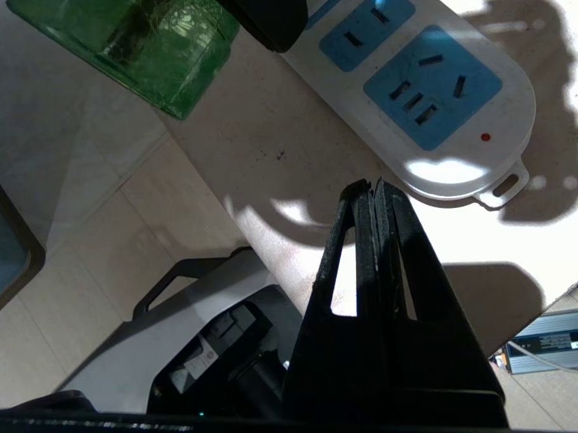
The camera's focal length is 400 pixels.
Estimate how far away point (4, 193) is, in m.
1.148
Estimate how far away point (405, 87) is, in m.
0.145
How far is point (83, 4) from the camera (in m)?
0.096
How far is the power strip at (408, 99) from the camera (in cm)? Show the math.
Physical size ≈ 5.7 cm
Endpoints: (368, 144), (473, 28)
Size in pixels = √((473 − 368)² + (144 − 28)²) = 156 px
Distance = focal length × physical size ÷ size in pixels = 400 × 5.7 ÷ 156 = 14.6 cm
